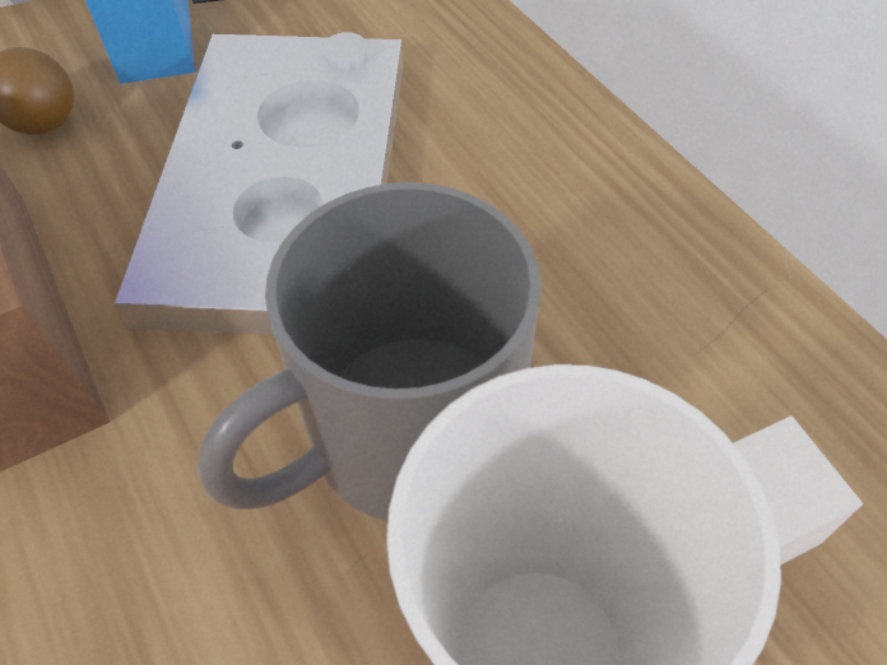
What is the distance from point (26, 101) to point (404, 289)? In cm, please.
21.4 centimeters.
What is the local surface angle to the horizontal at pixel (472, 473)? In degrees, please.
83°.
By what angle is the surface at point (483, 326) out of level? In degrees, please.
90°.
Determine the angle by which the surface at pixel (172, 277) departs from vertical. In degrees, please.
90°.
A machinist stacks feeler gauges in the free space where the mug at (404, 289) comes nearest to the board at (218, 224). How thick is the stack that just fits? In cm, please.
0.6 centimeters.
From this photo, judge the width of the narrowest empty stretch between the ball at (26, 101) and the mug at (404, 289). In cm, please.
19.5 centimeters.
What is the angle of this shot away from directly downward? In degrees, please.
35°.
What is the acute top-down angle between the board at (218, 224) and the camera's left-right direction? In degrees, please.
87°.
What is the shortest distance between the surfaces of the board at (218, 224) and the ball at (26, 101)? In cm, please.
5.6 centimeters.
